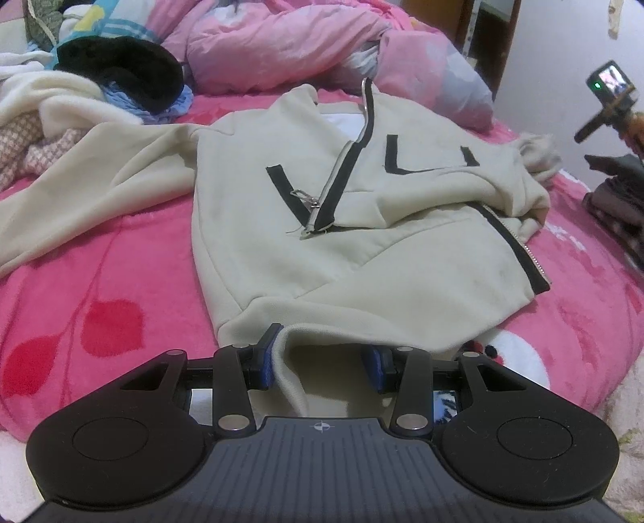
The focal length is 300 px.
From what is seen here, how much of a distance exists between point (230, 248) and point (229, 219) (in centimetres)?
3.6

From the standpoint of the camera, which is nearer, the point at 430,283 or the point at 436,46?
the point at 430,283

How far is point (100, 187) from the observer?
21.0 centimetres

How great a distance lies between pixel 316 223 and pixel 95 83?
1.393ft

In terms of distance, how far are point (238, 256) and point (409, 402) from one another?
0.149m

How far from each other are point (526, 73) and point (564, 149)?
60.5 centimetres

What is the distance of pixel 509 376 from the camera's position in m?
0.075

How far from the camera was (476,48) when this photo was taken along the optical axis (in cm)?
182.3

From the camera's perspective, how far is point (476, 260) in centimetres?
19.7

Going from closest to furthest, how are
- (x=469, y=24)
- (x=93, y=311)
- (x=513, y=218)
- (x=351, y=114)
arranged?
1. (x=93, y=311)
2. (x=513, y=218)
3. (x=351, y=114)
4. (x=469, y=24)

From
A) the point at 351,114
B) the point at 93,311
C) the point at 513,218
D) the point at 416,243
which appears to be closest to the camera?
the point at 93,311

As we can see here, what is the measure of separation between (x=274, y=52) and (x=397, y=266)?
1.921 feet

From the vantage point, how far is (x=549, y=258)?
274 mm

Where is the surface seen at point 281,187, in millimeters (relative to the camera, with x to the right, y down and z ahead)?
(-41, -72, 279)

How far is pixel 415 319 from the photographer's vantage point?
16.1 cm

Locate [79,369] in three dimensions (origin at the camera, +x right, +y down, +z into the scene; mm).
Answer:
(-139, 60, 120)

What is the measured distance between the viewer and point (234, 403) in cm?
6.9

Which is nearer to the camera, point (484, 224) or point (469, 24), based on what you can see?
point (484, 224)

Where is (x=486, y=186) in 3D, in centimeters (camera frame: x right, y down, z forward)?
(15.0, -7.1, 24.5)

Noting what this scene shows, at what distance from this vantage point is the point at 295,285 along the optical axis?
0.608 ft

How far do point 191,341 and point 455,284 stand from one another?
15.9 cm

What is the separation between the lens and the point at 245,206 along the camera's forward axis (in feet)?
0.786
